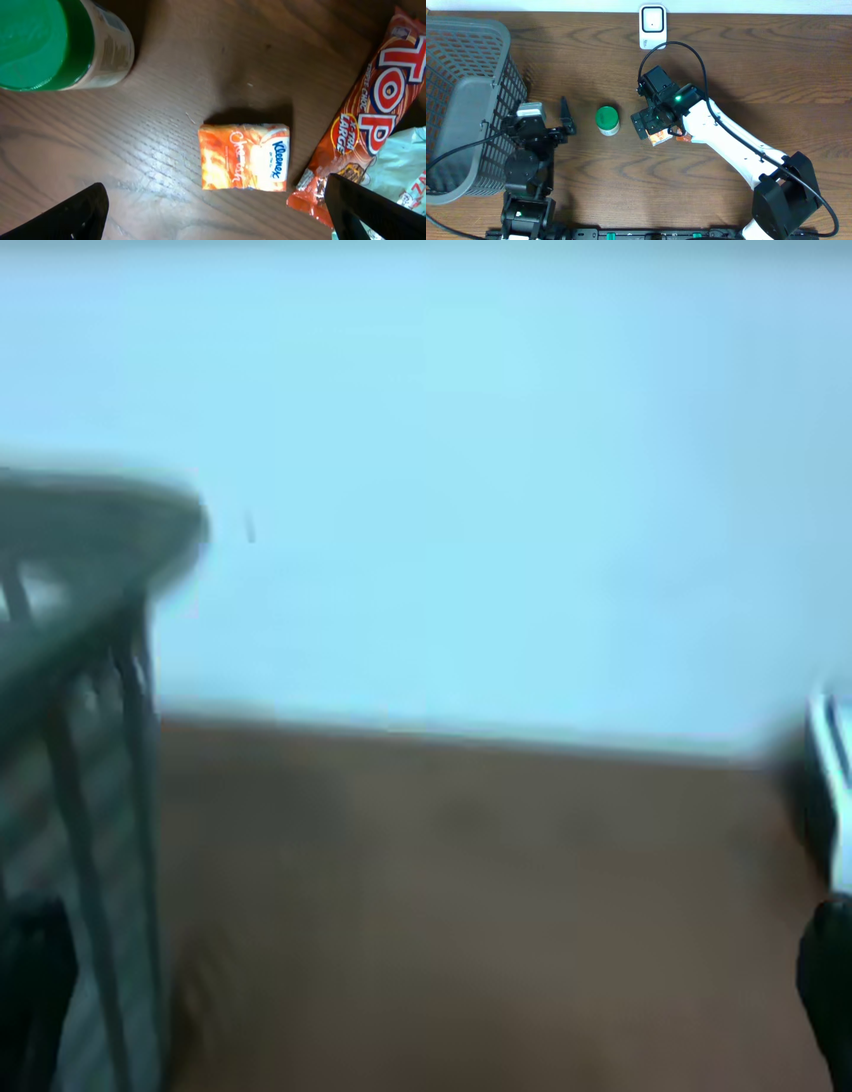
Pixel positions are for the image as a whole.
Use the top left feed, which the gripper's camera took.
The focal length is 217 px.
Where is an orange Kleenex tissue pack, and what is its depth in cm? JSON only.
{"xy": [244, 157], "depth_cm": 16.9}
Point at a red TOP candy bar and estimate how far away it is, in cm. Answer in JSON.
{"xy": [369, 114], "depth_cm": 15.8}
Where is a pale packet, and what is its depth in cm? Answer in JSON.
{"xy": [403, 166], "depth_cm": 16.1}
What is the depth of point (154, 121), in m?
0.203
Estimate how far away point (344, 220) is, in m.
0.083
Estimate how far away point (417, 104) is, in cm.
17.7
